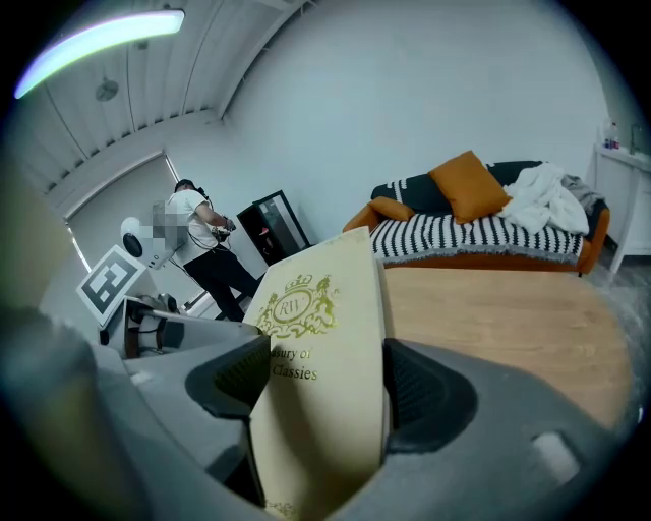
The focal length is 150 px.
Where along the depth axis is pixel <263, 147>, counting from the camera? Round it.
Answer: 1.8 m
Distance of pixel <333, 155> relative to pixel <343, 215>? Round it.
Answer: 0.7 m
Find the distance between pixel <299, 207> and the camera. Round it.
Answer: 2.1 m
